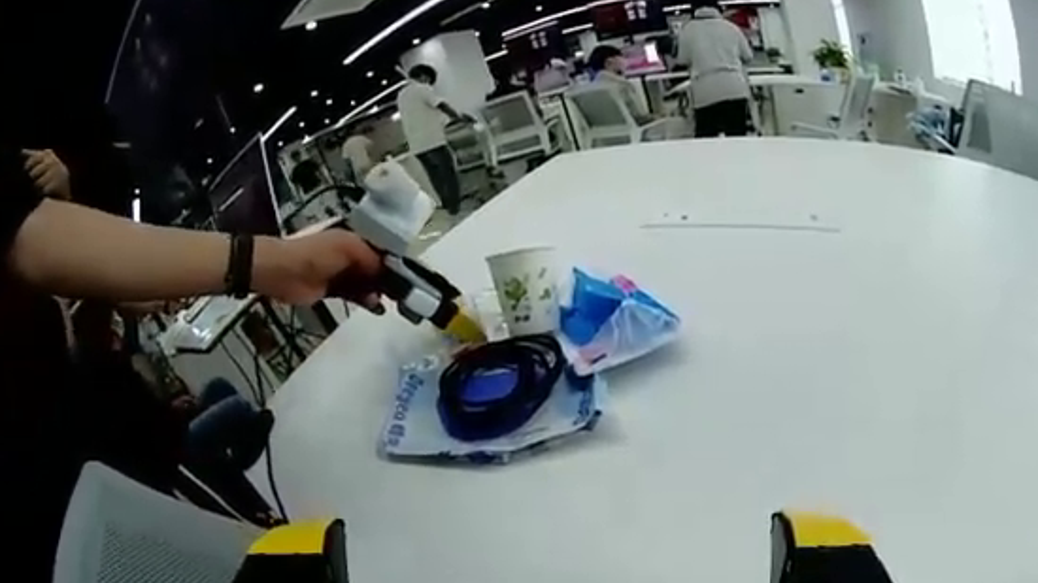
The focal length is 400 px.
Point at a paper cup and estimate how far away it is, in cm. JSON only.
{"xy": [523, 274], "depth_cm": 35.4}
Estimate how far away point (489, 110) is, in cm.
256.9
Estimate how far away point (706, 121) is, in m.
2.122
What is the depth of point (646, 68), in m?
2.493
